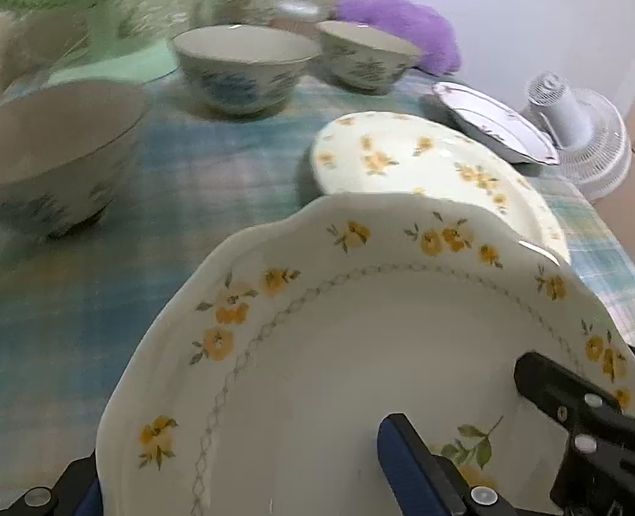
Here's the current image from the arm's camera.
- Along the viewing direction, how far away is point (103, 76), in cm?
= 33.0
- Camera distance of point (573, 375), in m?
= 0.109
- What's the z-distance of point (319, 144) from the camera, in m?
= 0.255
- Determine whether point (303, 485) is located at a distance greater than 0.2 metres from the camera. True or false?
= false
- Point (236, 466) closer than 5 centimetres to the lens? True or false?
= false
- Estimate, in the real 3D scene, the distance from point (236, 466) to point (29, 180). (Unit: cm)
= 14.7
